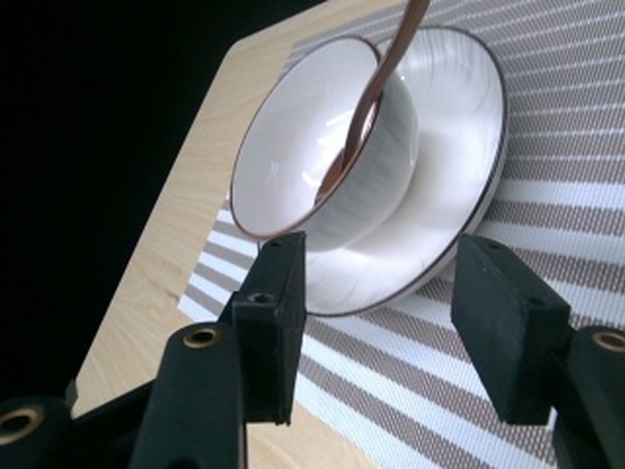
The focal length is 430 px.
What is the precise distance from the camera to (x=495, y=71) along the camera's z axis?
0.639 feet

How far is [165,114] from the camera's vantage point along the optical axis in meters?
1.083

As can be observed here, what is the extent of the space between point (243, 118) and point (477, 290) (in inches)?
17.07

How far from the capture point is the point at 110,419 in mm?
66

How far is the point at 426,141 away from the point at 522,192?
0.068 metres

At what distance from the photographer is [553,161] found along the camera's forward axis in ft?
0.626

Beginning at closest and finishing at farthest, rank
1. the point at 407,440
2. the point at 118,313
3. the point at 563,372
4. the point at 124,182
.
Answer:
the point at 563,372, the point at 407,440, the point at 118,313, the point at 124,182

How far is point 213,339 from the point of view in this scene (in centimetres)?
7.1

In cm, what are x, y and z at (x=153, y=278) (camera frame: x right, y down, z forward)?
(-18.3, 5.1, 50.1)

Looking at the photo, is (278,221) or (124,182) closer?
(278,221)

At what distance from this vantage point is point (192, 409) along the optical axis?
0.183 feet

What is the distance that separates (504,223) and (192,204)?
377 mm

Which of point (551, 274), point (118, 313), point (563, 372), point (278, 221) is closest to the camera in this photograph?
point (563, 372)

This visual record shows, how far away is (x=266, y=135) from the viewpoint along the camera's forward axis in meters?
0.266

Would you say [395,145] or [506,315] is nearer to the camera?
[506,315]

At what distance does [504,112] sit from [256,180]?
0.144m

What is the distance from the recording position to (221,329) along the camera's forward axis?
0.238 ft

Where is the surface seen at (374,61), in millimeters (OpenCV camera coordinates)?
(30, -83, 202)

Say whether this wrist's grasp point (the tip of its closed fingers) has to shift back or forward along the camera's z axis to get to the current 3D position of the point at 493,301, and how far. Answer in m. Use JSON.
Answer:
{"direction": "back", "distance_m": 0.032}

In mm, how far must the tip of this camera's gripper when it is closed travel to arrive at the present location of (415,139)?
111

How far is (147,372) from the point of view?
42.0 centimetres

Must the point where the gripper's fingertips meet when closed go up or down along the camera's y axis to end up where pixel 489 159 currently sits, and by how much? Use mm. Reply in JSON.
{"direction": "up", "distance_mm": 44}

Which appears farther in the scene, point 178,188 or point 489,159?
point 178,188

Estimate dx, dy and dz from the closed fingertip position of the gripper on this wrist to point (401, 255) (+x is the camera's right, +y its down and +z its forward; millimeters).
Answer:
(32, 5, 116)

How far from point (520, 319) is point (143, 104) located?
1.127 meters

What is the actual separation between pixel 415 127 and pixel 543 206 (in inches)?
2.74

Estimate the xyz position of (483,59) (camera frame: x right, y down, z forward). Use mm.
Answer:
(86, -88, 209)
